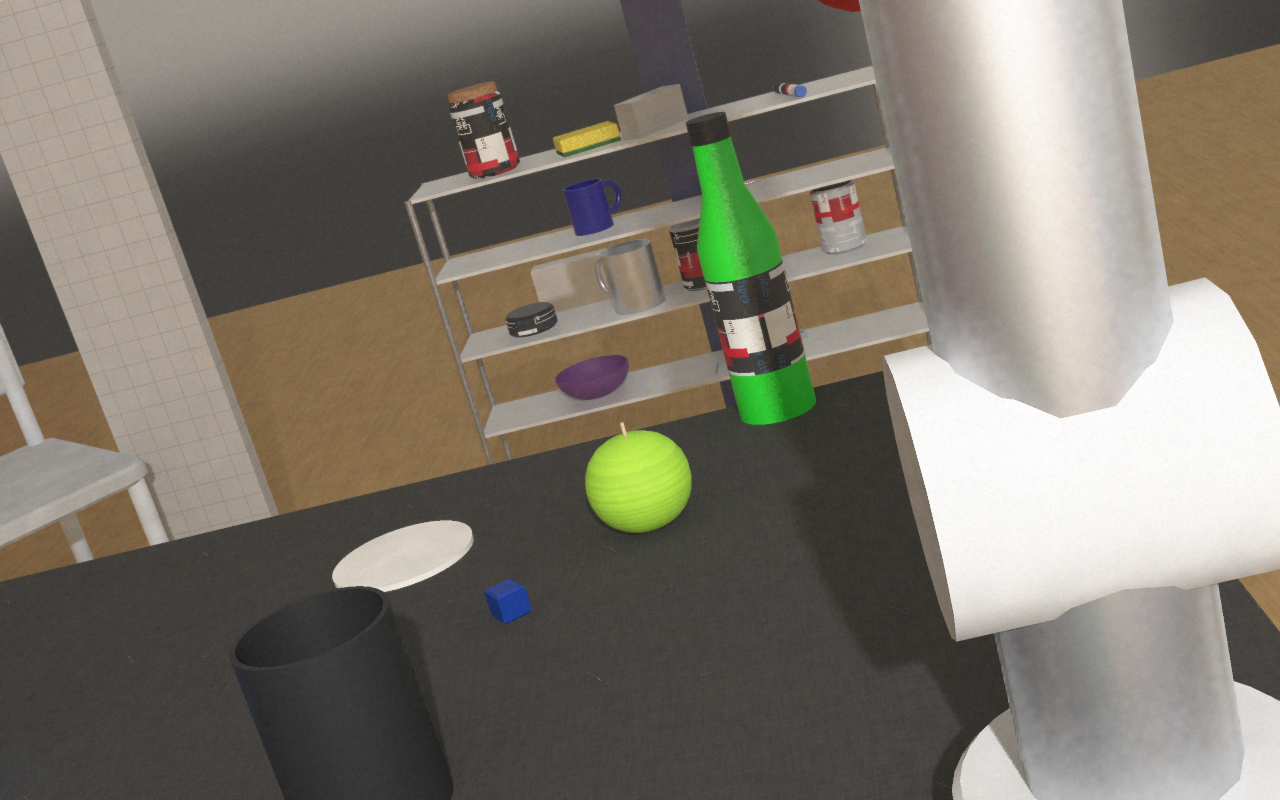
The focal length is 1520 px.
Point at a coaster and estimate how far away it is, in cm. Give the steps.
Position in the image: (404, 556)
Edges: (333, 580), (472, 534)
Apparent span = sqrt((472 - 333)^2 + (580 - 534)^2) = 146 px
Physical span ≈ 10.2 cm
Depth = focal length * physical span / apparent span = 1520 * 10.2 / 146 = 106.2 cm
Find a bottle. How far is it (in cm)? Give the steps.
Position in the image: (747, 285)
Edges: (705, 115), (781, 421)
Apparent span = sqrt((781 - 705)^2 + (421 - 115)^2) = 315 px
Physical span ≈ 23.4 cm
Depth = focal length * physical span / apparent span = 1520 * 23.4 / 315 = 112.9 cm
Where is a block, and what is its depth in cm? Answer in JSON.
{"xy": [508, 601], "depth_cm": 93.1}
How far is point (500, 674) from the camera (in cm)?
87.4
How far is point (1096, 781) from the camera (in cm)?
54.9
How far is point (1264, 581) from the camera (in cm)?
201.5
